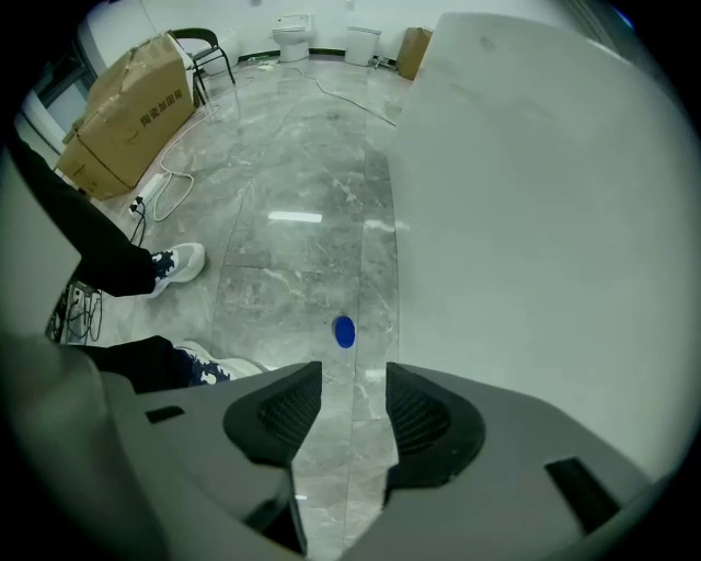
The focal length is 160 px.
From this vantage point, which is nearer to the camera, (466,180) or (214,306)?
(466,180)

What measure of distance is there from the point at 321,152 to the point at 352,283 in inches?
20.82

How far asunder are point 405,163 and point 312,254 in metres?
0.393

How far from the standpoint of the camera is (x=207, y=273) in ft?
1.303

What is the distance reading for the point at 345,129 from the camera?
0.605 m

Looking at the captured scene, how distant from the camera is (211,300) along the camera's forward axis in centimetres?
38.4

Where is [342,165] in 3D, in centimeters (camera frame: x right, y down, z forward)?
(-3.8, -42.6, 53.9)

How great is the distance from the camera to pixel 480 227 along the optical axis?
0.608 feet

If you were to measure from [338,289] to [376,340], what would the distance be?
0.548 feet

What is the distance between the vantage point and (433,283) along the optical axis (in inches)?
11.72

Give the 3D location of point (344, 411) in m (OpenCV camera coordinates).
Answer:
(-0.021, 0.343, 0.368)

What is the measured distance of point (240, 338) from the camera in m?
0.378

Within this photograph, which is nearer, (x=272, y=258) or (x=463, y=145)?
(x=463, y=145)

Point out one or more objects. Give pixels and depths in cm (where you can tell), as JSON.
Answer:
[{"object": "grey marble floor", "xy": [295, 253], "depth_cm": 44.4}, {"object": "bottle", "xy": [344, 333]}, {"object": "white bathtub", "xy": [527, 197]}]

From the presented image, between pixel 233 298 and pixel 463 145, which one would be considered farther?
pixel 233 298

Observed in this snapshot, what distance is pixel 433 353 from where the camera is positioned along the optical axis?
272mm

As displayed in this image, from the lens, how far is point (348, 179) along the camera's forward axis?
1.729 ft

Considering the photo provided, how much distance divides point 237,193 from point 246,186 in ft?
0.134
